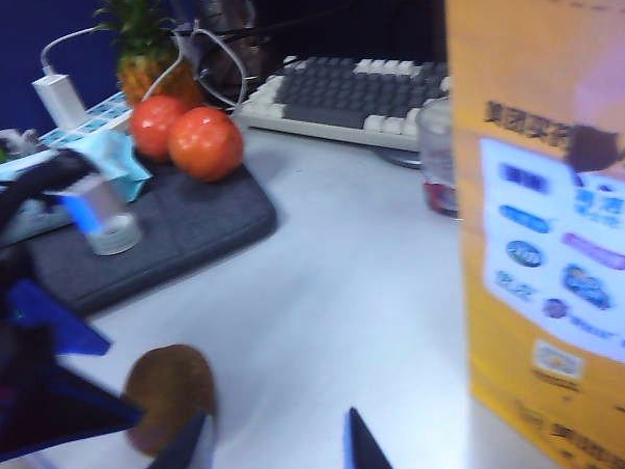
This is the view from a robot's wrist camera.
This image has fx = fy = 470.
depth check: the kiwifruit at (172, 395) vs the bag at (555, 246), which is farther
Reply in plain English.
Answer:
Comparing the bag at (555, 246) and the kiwifruit at (172, 395), the more distant object is the kiwifruit.
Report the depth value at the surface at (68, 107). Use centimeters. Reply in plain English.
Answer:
In camera coordinates, the surface at (68, 107) has a depth of 67.8cm.
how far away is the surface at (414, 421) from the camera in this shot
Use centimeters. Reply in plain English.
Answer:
The distance between the lens and the surface at (414, 421) is 29.9cm.
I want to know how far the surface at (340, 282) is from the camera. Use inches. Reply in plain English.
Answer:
The surface at (340, 282) is at a depth of 15.9in.
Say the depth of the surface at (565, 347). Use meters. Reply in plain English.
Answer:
Measured from the camera, the surface at (565, 347) is 0.203m away.
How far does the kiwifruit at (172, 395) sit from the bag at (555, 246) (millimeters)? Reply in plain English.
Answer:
The distance separating the bag at (555, 246) and the kiwifruit at (172, 395) is roughly 233mm.
